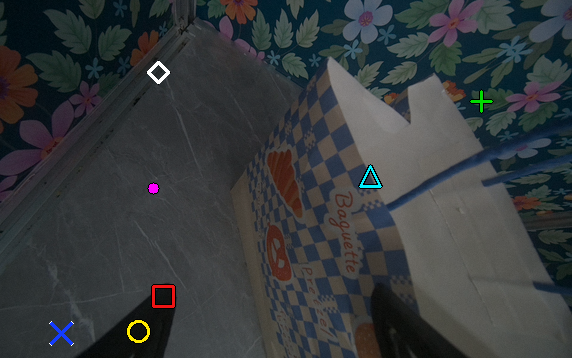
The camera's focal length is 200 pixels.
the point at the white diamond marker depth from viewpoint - 39 centimetres.
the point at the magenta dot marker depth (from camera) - 31 centimetres.
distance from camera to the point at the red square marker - 9 centimetres.
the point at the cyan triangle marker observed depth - 11 centimetres.
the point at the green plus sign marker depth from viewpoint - 44 centimetres.
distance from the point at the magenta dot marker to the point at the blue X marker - 19 centimetres.
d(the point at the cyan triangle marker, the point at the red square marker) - 11 centimetres.
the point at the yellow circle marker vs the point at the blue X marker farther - The point at the blue X marker.
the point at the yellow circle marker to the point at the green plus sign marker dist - 67 centimetres.
